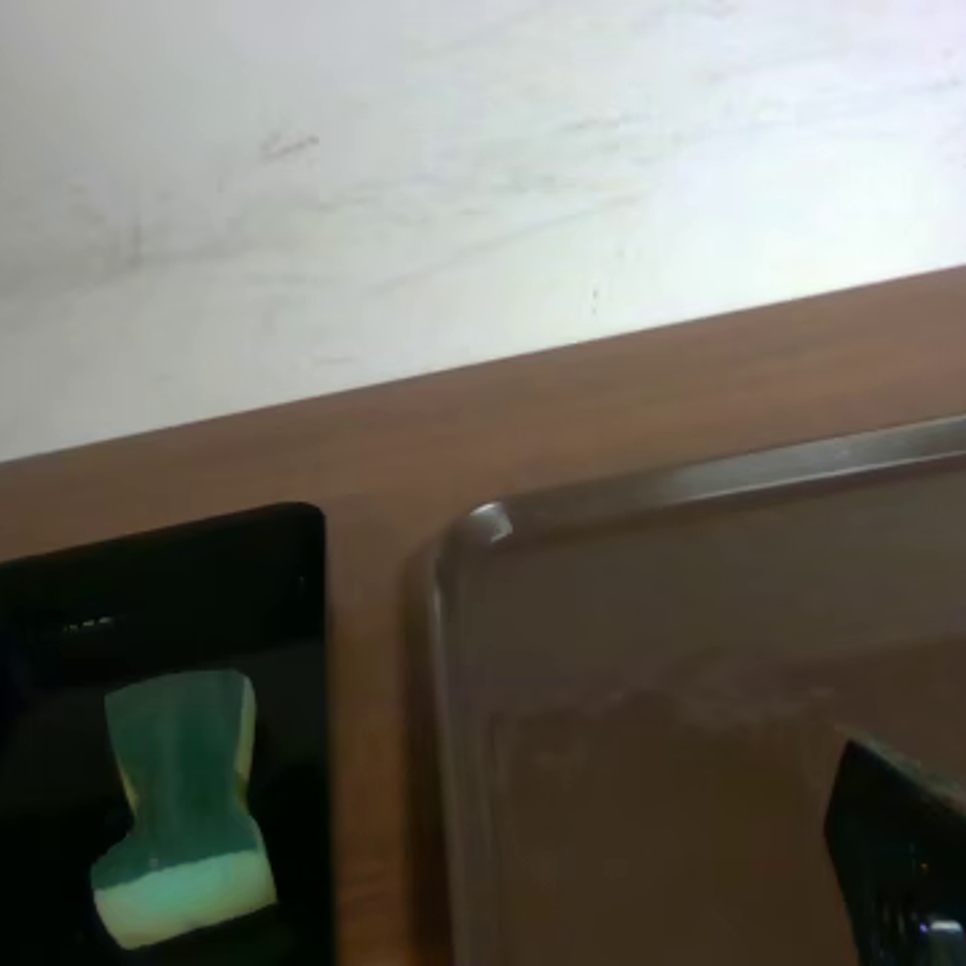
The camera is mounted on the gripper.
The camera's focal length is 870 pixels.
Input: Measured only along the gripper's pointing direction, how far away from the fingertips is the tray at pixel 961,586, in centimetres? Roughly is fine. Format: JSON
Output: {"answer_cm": 22}
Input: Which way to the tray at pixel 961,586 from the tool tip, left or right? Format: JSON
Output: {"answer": "right"}
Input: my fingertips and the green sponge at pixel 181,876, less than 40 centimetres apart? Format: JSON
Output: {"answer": true}
